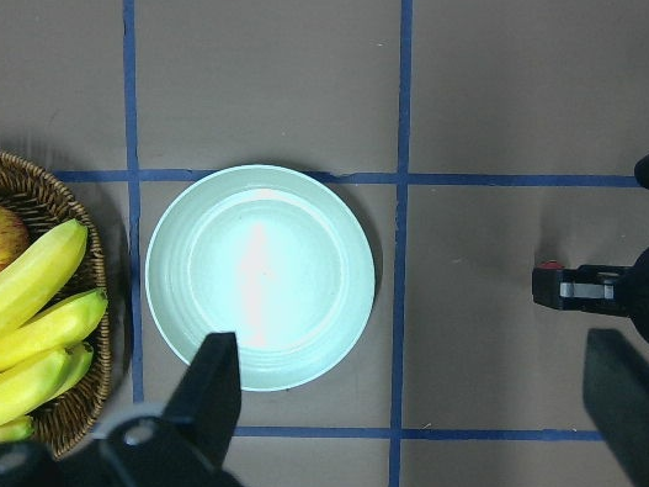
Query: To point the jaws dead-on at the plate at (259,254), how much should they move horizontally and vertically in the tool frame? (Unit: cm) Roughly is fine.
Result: 12 cm to the left, 8 cm down
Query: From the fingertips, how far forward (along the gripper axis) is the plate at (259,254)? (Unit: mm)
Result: ~344 mm
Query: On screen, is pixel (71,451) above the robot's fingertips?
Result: no
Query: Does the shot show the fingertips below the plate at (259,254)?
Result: yes
